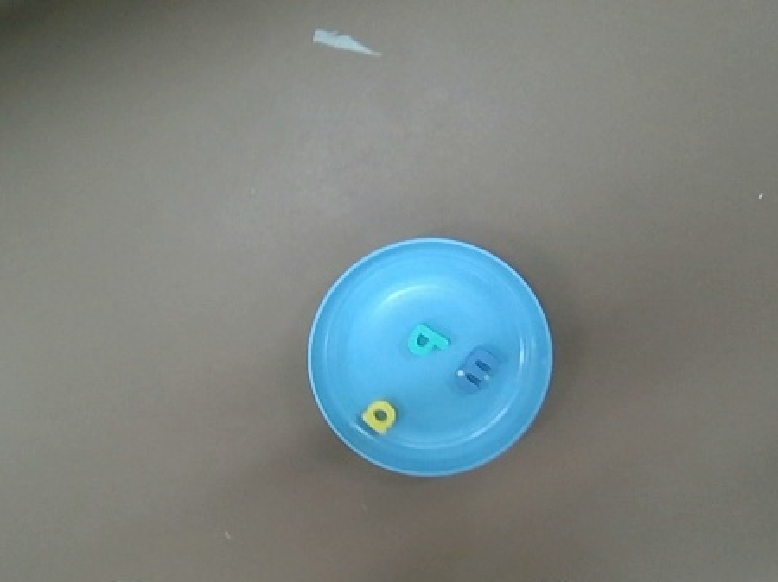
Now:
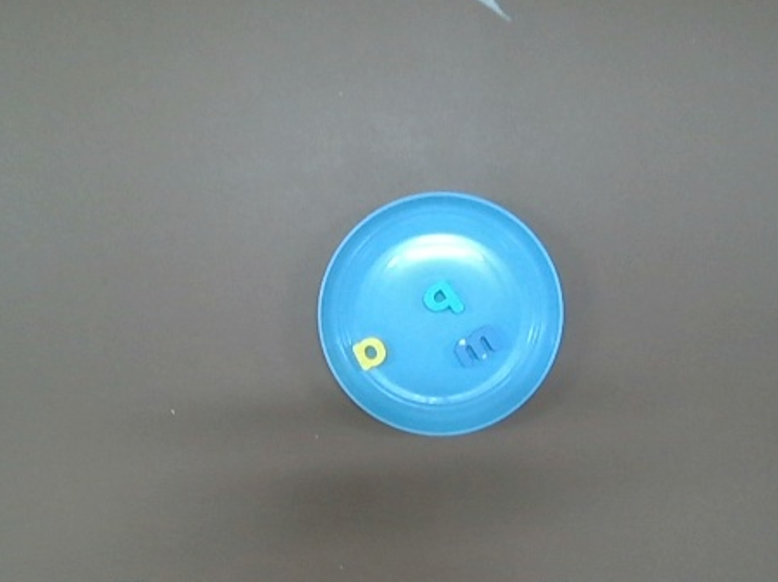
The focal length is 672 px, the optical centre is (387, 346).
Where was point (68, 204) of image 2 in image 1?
[55, 394]
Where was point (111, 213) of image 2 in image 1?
[96, 385]
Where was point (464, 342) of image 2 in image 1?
[462, 372]
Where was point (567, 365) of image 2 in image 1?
[569, 351]
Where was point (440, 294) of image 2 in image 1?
[421, 338]
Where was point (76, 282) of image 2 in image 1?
[93, 458]
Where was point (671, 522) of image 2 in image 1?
[727, 454]
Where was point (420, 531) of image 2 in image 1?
[495, 553]
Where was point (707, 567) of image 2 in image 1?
out of view
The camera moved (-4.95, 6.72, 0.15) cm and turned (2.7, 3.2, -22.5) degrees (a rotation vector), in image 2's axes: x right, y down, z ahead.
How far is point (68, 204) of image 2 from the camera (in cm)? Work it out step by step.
In image 1: (55, 394)
Lens distortion: small
Without the rotation = (55, 394) rotated by (-2.7, -3.2, 22.5) degrees = (9, 285)
Parallax in y = 285 - 204 = 81 px
Pixels from centre = 285 - 346 = -61 px
Depth = (focal length · move down - pixels from centre · move ahead) / parallax = (672 · 6.72 - (-61) · 0.15) / 81 = (4515.84 - (-9.15)) / 81 = 4524.99 / 81 = 55.9 cm
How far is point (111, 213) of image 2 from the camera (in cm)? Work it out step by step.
In image 1: (96, 385)
Lens distortion: small
Without the rotation = (96, 385) rotated by (-2.7, -3.2, 22.5) degrees = (53, 293)
Parallax in y = 293 - 213 = 80 px
Pixels from centre = 293 - 346 = -53 px
Depth = (focal length · move down - pixels from centre · move ahead) / parallax = (672 · 6.72 - (-53) · 0.15) / 80 = (4515.84 - (-7.95)) / 80 = 4523.79 / 80 = 56.5 cm
